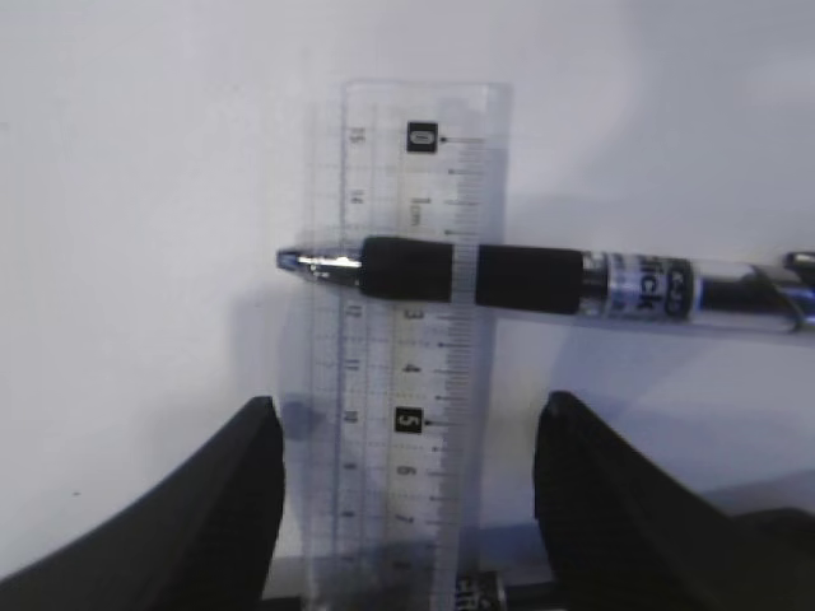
If the picture were flipped upside down, would the ruler at (405,159) be below the pen at (550,280)? Yes
Someone named the side of the ruler at (405,159) that the pen at (550,280) is on and got it wrong. Which side did they name, right or left? Left
From the camera's angle, does the ruler at (405,159) head right if it's pushed away from the pen at (550,280)? No
Scanning the photo from top to bottom, do you reach the pen at (550,280) before the ruler at (405,159)? No
